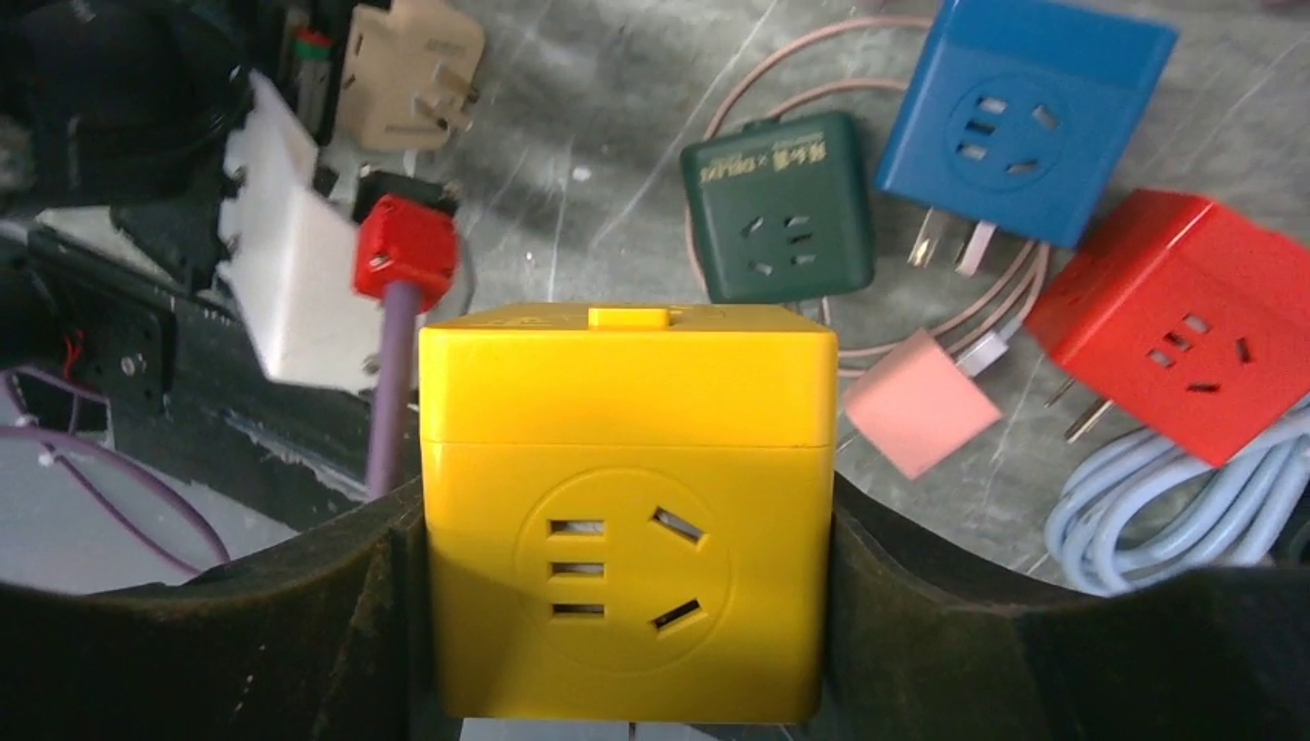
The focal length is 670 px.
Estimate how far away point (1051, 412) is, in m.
0.262
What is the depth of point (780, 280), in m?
0.222
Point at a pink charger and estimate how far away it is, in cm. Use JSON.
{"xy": [921, 409], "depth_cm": 24.5}
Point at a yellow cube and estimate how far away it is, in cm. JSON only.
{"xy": [629, 425], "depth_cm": 9.2}
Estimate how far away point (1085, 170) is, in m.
0.181
